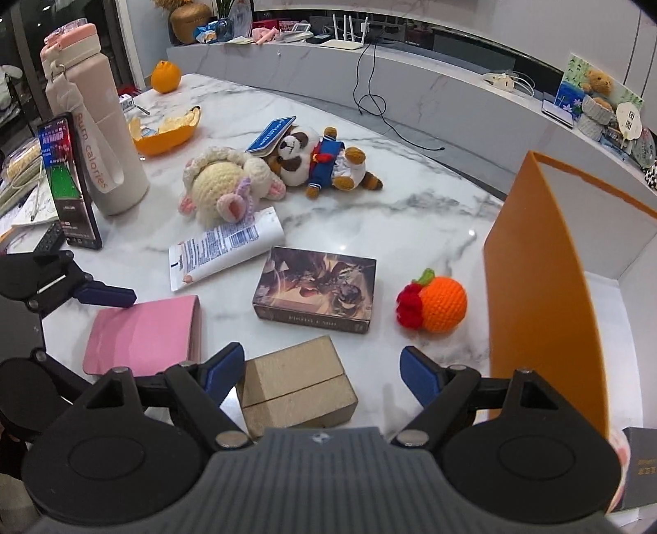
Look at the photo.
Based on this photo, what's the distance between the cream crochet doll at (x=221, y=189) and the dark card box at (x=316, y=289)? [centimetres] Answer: 11.6
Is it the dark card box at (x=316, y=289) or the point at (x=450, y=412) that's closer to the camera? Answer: point at (x=450, y=412)
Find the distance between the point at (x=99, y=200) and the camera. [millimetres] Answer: 288
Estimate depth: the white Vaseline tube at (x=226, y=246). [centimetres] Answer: 25.3
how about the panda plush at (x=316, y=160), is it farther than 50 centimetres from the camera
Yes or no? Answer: no
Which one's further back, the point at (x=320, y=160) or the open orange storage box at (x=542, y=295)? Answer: point at (x=320, y=160)
